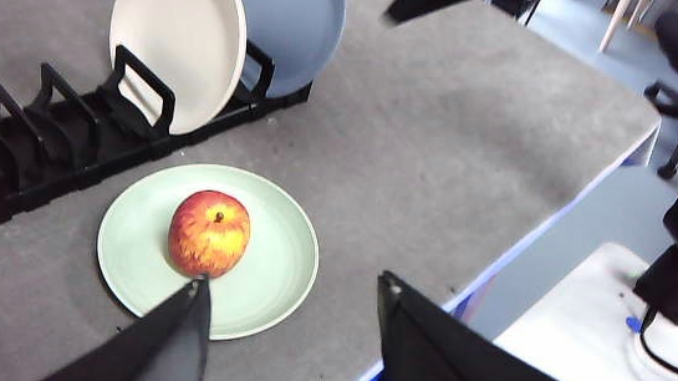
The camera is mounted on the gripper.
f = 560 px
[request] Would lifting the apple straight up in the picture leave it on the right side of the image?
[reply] No
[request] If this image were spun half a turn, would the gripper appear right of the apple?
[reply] No
